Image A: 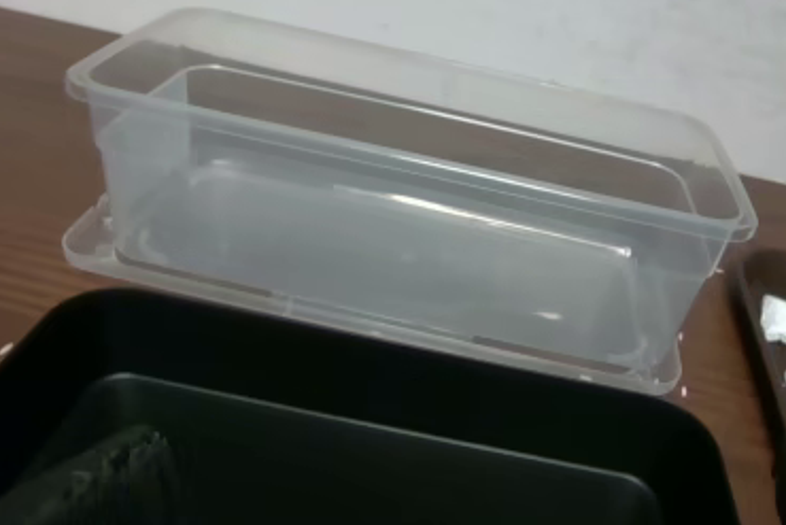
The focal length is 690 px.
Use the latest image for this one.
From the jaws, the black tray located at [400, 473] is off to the left as seen in the photo.
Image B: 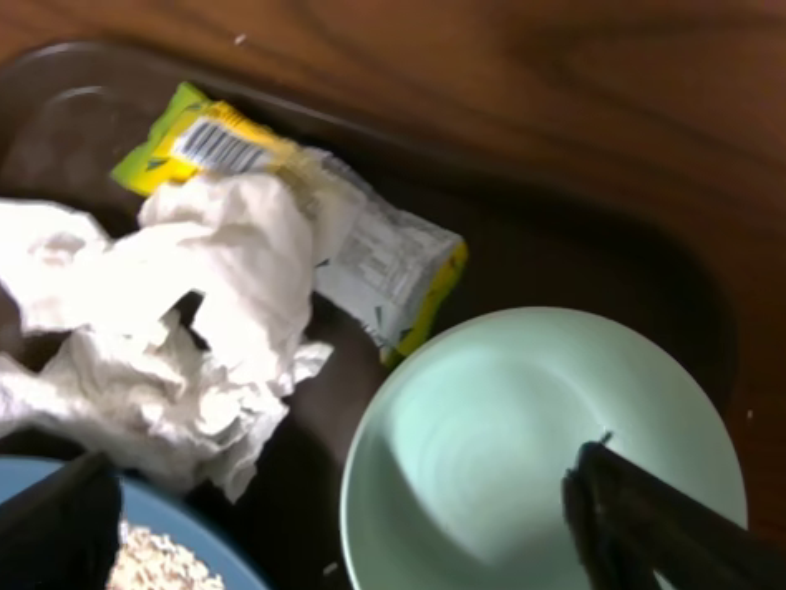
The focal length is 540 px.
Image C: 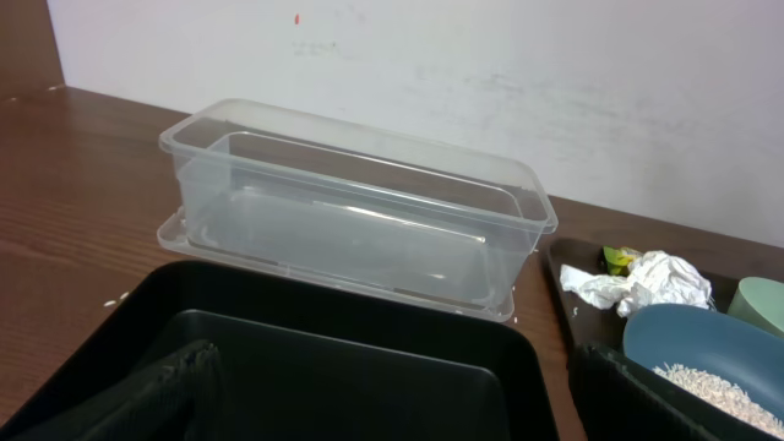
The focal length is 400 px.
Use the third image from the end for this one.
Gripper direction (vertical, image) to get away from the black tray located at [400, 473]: up.
